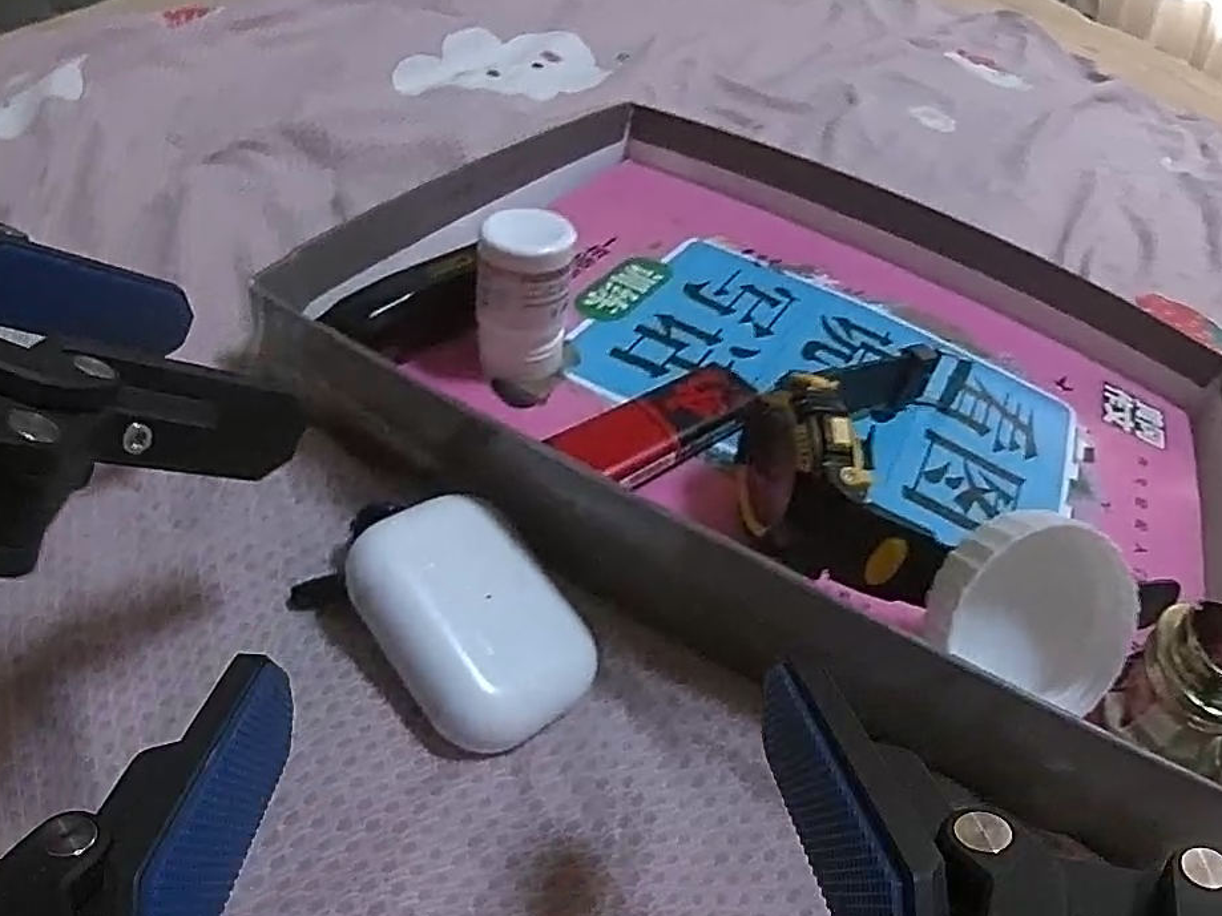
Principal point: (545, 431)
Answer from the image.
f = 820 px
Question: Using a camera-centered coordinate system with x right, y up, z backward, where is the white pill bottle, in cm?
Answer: [-0.2, 4.1, -22.2]

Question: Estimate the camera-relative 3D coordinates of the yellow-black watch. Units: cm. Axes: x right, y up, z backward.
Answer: [6.1, -0.2, -17.0]

